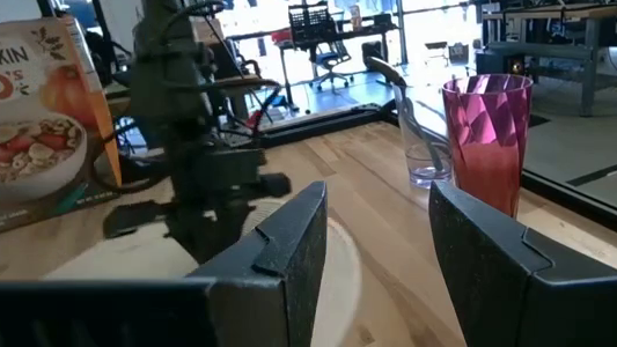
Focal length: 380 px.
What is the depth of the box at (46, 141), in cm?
57.4
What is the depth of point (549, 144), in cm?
266.5
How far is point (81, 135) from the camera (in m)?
0.580
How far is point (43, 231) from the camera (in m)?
0.546
